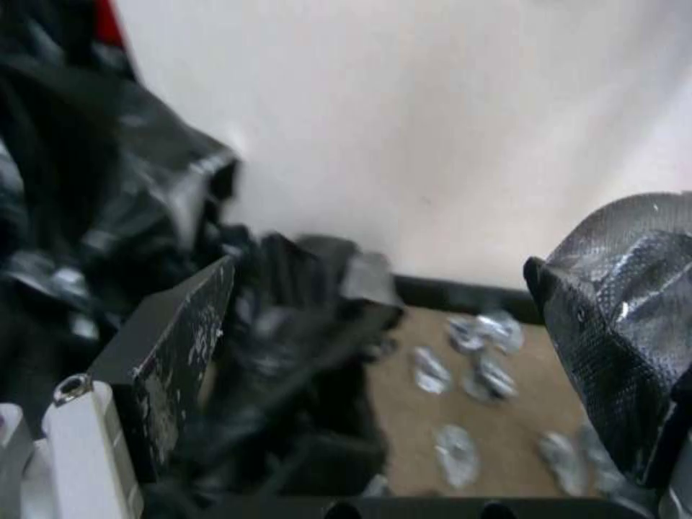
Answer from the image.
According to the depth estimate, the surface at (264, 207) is twenty-one inches from the camera.
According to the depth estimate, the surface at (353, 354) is fifteen inches from the camera.
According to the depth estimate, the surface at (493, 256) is twenty inches from the camera.
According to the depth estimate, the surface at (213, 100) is seventeen inches from the camera.
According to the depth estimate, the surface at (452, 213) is nineteen inches from the camera.
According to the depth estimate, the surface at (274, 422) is twelve inches from the camera.
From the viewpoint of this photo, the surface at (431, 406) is twenty inches away.
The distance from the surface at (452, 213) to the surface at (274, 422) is twelve inches.
